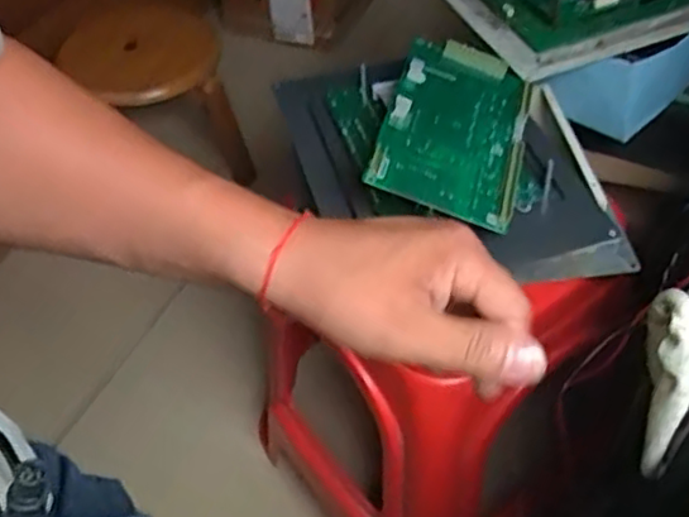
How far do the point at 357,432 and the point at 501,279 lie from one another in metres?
0.680

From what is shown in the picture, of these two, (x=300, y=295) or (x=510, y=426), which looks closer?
(x=300, y=295)

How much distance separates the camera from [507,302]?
35.3 cm

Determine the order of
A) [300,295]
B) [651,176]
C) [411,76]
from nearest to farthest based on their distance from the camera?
[300,295]
[411,76]
[651,176]

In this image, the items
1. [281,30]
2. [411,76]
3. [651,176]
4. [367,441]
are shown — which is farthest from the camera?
[281,30]

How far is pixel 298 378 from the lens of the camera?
3.326ft

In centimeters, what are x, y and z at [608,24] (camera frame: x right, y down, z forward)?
(26.2, -23.1, 73.3)

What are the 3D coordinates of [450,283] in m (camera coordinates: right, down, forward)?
(0.049, 0.011, 0.350)

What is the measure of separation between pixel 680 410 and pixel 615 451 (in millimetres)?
445

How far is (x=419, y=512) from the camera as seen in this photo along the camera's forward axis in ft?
2.779

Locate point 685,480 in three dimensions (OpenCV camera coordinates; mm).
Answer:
(348, 225, 780)

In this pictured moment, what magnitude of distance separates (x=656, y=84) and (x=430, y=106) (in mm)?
270

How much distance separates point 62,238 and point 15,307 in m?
0.270

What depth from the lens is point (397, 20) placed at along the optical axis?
166.6 centimetres

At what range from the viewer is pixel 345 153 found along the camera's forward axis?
0.705 m

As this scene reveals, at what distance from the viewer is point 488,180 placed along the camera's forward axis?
62.4 centimetres

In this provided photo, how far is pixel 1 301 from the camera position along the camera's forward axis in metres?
0.605

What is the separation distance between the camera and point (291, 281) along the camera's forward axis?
354mm

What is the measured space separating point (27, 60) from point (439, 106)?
0.355 meters

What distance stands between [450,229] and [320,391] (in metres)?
0.681

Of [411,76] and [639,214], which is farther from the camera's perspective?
[639,214]

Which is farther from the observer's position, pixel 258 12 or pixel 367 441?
pixel 258 12

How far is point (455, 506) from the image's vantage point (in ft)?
2.648
